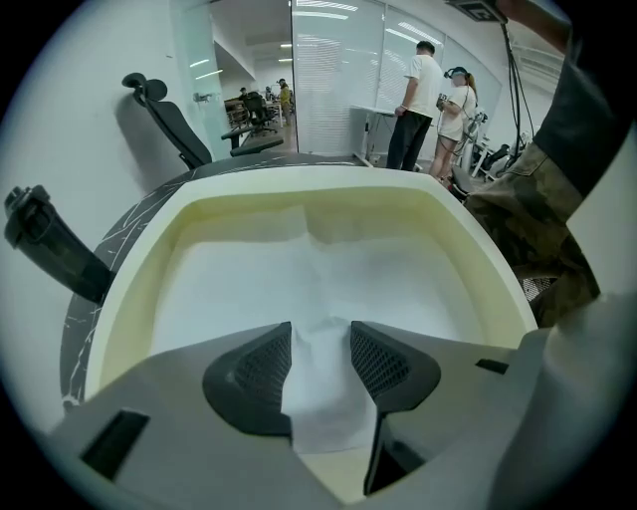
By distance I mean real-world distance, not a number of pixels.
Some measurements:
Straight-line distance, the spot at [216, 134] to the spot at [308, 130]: 4.1 ft.
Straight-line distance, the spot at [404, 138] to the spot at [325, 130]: 3.9 ft.
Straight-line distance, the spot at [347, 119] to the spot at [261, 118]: 9.5 ft.
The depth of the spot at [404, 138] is 3.9 ft.
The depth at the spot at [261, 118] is 10.0 ft.
